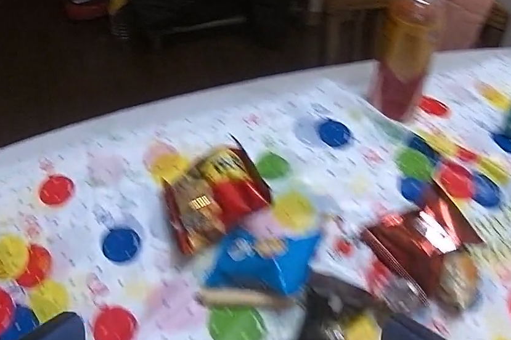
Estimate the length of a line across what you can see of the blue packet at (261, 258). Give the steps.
True size: about 7.9 cm
Endpoints: (219, 254), (309, 264)
Size in the image = sqrt((309 - 219)^2 + (264 - 254)^2) = 91 px
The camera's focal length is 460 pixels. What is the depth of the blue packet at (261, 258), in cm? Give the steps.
Distance = focal length * true size / size in the image = 460 * 7.9 / 91 = 39.9 cm
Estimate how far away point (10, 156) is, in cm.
51.2
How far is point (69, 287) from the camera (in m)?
0.395
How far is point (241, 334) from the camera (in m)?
0.367
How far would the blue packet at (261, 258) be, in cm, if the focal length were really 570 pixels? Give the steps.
Distance = focal length * true size / size in the image = 570 * 7.9 / 91 = 49.5 cm
